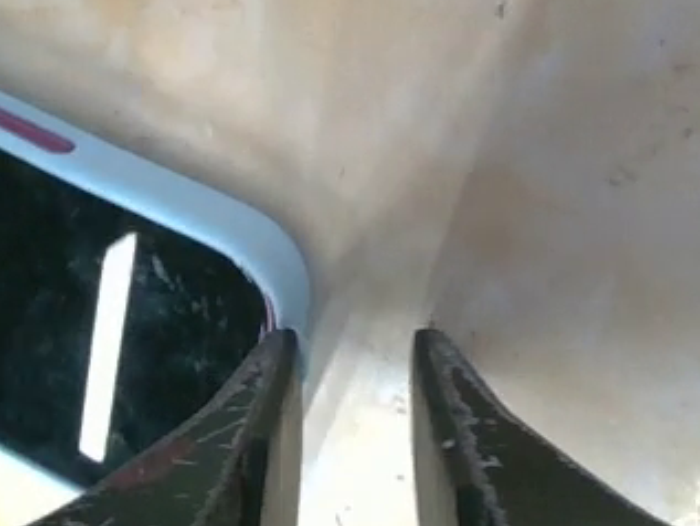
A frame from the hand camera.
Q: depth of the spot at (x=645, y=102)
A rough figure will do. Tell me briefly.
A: 0.12 m.
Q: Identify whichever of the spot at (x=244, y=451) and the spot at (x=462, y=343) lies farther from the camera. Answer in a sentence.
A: The spot at (x=462, y=343) is the farther one.
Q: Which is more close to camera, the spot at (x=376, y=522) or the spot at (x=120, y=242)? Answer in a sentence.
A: The spot at (x=120, y=242) is closer to the camera.
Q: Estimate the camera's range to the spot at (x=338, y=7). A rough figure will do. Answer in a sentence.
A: I'd estimate 0.13 m.
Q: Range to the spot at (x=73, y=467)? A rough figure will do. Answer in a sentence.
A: The camera is 0.19 m from the spot at (x=73, y=467).
